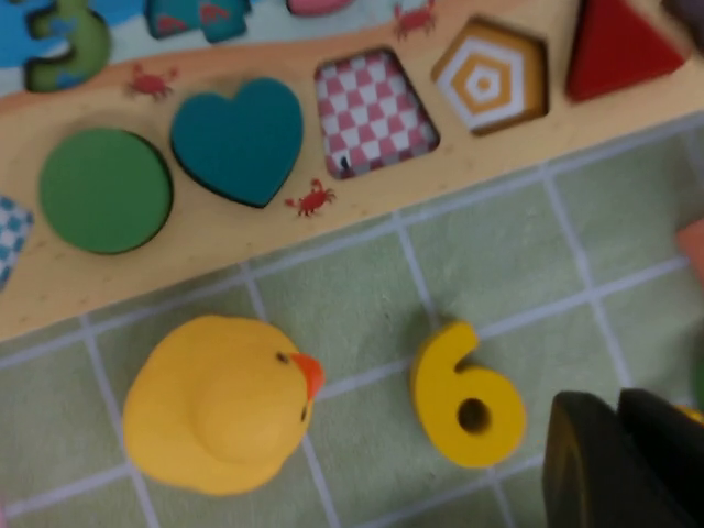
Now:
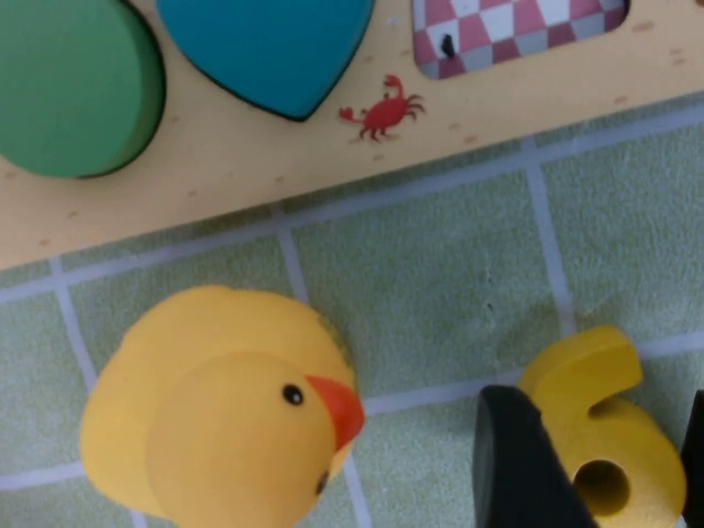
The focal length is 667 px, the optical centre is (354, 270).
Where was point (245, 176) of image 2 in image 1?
[225, 245]
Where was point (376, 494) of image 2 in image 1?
[327, 459]
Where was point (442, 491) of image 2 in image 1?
[372, 448]
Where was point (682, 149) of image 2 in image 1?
[480, 213]
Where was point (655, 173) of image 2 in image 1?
[468, 227]
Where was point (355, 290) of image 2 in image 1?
[301, 315]
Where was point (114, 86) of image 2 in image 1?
[142, 192]
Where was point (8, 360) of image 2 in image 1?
[44, 397]
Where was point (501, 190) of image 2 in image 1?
[384, 244]
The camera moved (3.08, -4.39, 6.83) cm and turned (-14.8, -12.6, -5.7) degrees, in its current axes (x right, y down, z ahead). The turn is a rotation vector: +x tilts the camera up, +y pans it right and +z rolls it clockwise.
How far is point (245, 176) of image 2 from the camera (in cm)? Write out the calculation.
Match in image 1: (225, 245)
Lens distortion: small
Corrected for the turn = (225, 245) rotated by (14.8, 12.6, 5.7) degrees = (383, 63)
Disparity in x = 383 - 245 = 138 px
Pixels from centre = 383 - 354 = 29 px
Depth = (focal length · move right - pixels from centre · move ahead) / disparity = (667 · 3.08 - 29 · 6.83) / 138 = (2054.36 - 198.07) / 138 = 1856.29 / 138 = 13.5 cm
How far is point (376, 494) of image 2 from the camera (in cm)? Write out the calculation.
Match in image 1: (327, 459)
Lens distortion: small
Corrected for the turn = (327, 459) rotated by (14.8, 12.6, 5.7) degrees = (464, 287)
Disparity in y = 287 - 494 = -207 px
Pixels from centre = 287 - 270 = 17 px
Depth = (focal length · move down - pixels from centre · move ahead) / disparity = (667 · (-4.39) - 17 · 6.83) / (-207) = (-2928.13 - 116.11) / (-207) = -3044.24 / (-207) = 14.7 cm
